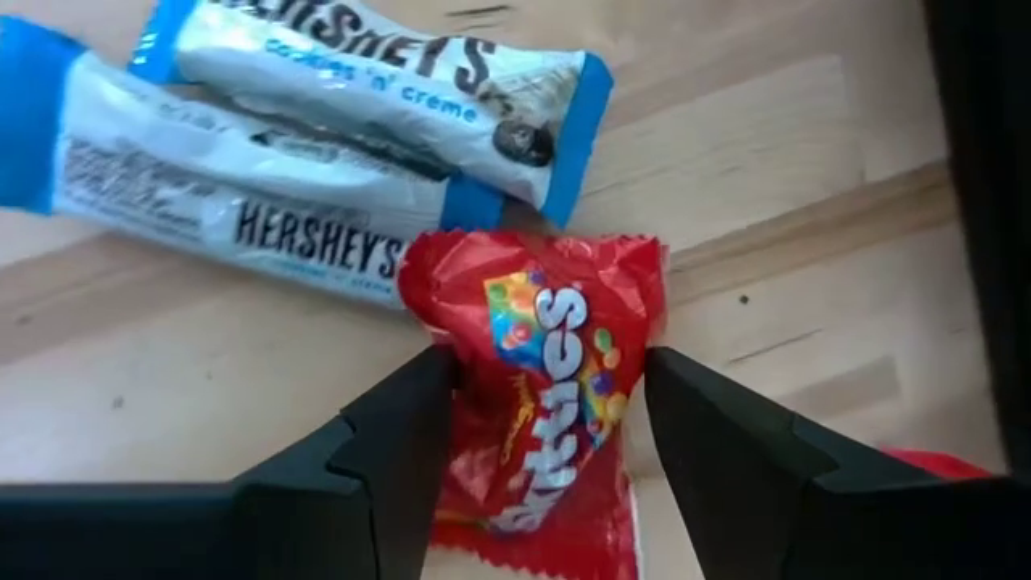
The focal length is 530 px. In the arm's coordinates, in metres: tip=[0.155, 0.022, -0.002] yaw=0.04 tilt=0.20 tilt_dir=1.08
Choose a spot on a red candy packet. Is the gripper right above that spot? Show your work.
Red candy packet: pixel (542, 305)
Where the gripper would land: (564, 376)
Gap right in the picture ≈ -0.006 m
Gap up in the picture ≈ 0.017 m
Picture right, in the arm's axes = (cos(yaw), sin(yaw)) = (cos(0.04), sin(0.04)) = (0.999, 0.040)
Picture up, in the arm's axes = (-sin(yaw), cos(yaw)) = (-0.040, 0.999)
Move = gap right × picture right + gap up × picture up = -0.006 × (0.999, 0.040) + 0.017 × (-0.040, 0.999) = (-0.007, 0.017) m
Target = tip + move = (0.155, 0.022) + (-0.007, 0.017) = (0.148, 0.039) m
Length of the move = √((-0.007)² + 0.017²) = 0.018 m
Lined up (within 0.02 m)? 0.018 < 0.02, so yes
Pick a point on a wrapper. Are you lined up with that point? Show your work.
Wrapper: pixel (495, 105)
Where the gripper would land: (564, 376)
Gap right in the picture ≈ -0.015 m
Gap up in the picture ≈ 0.054 m
Picture right, in the arm's axes = (cos(yaw), sin(yaw)) = (cos(0.04), sin(0.04)) = (0.999, 0.040)
Picture up, in the arm's axes = (-sin(yaw), cos(yaw)) = (-0.040, 0.999)
Move = gap right × picture right + gap up × picture up = -0.015 × (0.999, 0.040) + 0.054 × (-0.040, 0.999) = (-0.017, 0.053) m
Target = tip + move = (0.155, 0.022) + (-0.017, 0.053) = (0.138, 0.075) m
Length of the move = √((-0.017)² + 0.053²) = 0.056 m
Lined up (within 0.02 m)? 0.056 ≥ 0.02, so no
